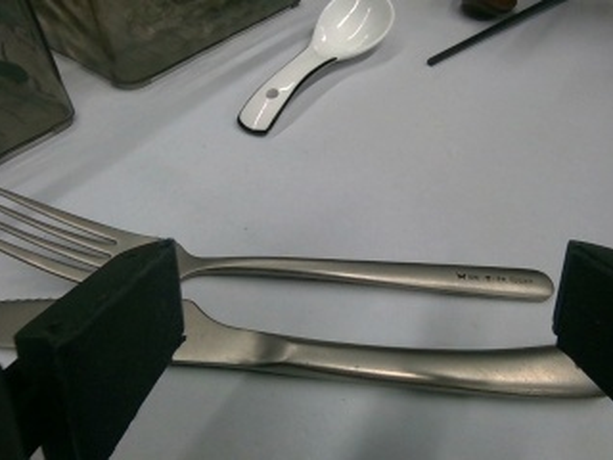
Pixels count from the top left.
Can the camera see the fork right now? yes
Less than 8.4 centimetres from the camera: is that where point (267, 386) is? no
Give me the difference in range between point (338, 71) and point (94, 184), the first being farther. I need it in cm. 6.6 centimetres
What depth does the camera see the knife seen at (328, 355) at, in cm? 12.6 centimetres
